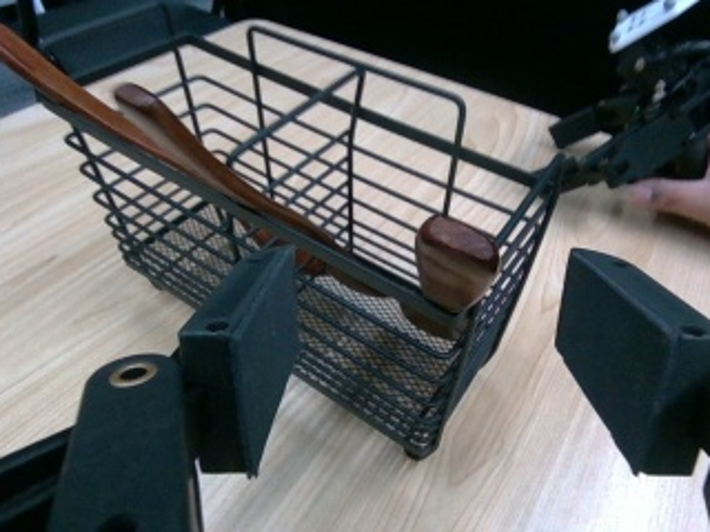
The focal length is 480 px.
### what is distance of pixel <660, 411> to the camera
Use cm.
7.1 cm

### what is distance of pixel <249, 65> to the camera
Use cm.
24.1 cm

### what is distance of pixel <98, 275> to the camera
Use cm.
31.5 cm

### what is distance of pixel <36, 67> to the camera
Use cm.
20.4 cm

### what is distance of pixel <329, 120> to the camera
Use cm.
45.1 cm

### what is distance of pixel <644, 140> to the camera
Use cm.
30.7 cm

